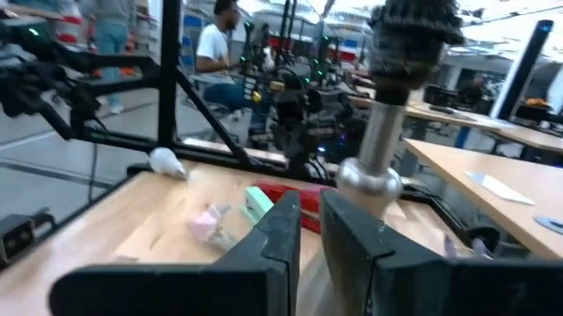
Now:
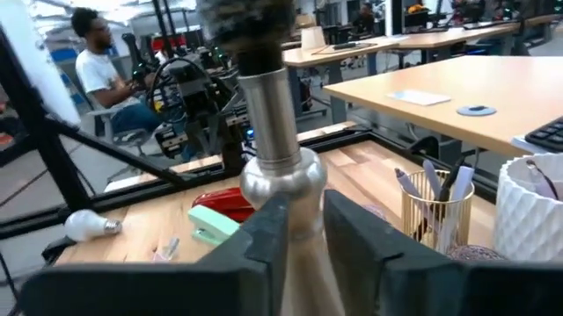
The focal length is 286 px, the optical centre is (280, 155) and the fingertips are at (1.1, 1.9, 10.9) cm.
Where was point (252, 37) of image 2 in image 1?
[393, 80]
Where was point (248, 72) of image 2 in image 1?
[381, 103]
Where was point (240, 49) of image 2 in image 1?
[381, 85]
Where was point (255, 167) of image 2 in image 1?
[352, 163]
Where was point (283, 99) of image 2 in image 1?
[395, 129]
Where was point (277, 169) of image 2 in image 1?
[368, 170]
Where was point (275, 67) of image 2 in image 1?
[402, 104]
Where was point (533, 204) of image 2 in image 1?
out of view
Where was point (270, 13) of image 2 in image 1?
[414, 74]
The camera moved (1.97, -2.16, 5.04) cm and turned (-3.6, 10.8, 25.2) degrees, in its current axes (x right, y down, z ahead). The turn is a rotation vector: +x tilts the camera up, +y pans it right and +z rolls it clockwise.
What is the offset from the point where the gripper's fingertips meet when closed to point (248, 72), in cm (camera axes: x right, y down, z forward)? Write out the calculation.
Same point in image 1: (381, 103)
Lens distortion: small
With the camera's turn undone = (381, 103) rotated by (3.6, -10.8, -25.2) degrees = (292, 61)
Shift in x = 292 - 248 = 44 px
Pixels from centre = 292 - 280 = 12 px
Depth = (focal length * move right - pixels from centre * move ahead) / shift = (286 * 1.97 - 12 * 5.04) / 44 = (563.42 - 60.48) / 44 = 502.94 / 44 = 11.4 cm
Right of the camera = (x - centre x) * depth / focal length = (248 - 280) * 11.4 / 286 = -1.3 cm
Down from the camera = (y - centre y) * depth / focal length = (72 - 155) * 11.4 / 286 = -3.3 cm
Offset = (right, down, depth) - fingertips = (-1.3, -3.3, 11.4) - (1.1, 1.9, 10.9) = (-2.4, -5.2, 0.5) cm
If I closed now, would that point be between the fingertips? no
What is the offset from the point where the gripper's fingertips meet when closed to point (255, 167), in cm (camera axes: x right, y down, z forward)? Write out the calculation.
Same point in image 1: (352, 163)
Lens distortion: small
With the camera's turn undone = (352, 163) rotated by (3.6, -10.8, -25.2) degrees = (291, 126)
Shift in y = 126 - 167 = -41 px
Pixels from centre = 126 - 155 = -29 px
Depth = (focal length * move down - pixels from centre * move ahead) / shift = (286 * (-2.16) - (-29) * 5.04) / (-41) = (-617.76 - (-146.16)) / (-41) = -471.6 / (-41) = 11.5 cm
Right of the camera = (x - centre x) * depth / focal length = (255 - 280) * 11.5 / 286 = -1.0 cm
Down from the camera = (y - centre y) * depth / focal length = (167 - 155) * 11.5 / 286 = 0.5 cm
Offset = (right, down, depth) - fingertips = (-1.0, 0.5, 11.5) - (1.1, 1.9, 10.9) = (-2.1, -1.4, 0.6) cm
If I closed now, would that point be between the fingertips? maybe
